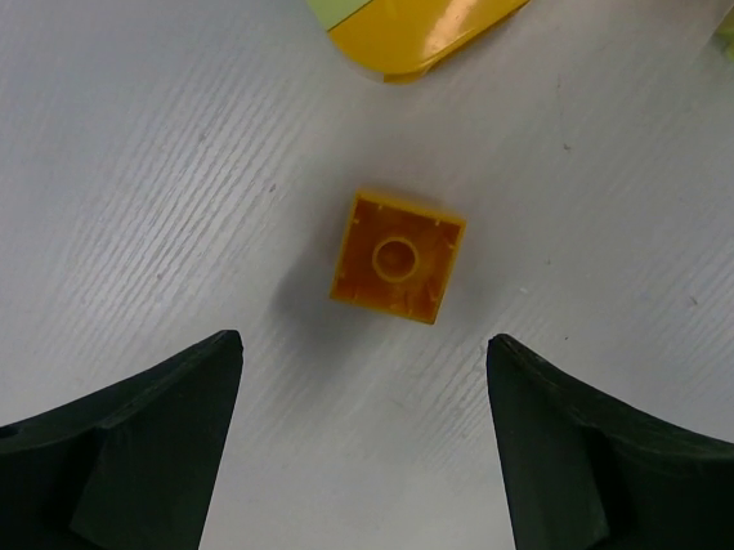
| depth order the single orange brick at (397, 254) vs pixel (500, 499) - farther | pixel (500, 499) |
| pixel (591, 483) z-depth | 0.073 m |
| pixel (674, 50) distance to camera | 0.139 m |
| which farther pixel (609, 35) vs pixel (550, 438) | pixel (609, 35) |
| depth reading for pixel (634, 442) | 0.069 m |
